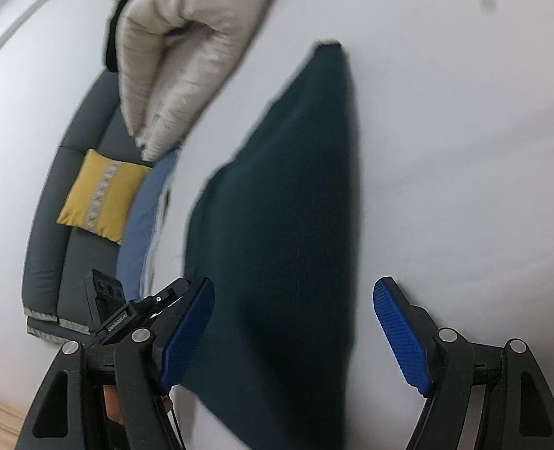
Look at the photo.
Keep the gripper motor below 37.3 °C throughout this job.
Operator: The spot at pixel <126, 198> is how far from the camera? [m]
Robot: 1.26
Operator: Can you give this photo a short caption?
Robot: A dark piece of fabric lies on a pale surface near a gripper's black and blue fingers.
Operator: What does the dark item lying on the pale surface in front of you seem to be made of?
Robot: It seems to be made of soft fabric.
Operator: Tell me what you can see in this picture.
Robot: I see a dark cloth item on a whitish surface with my black and blue gripper fingers in front of it, and a grey couch with a yellow pillow in the background.
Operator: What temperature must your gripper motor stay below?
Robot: It must stay below 37.3 °C.
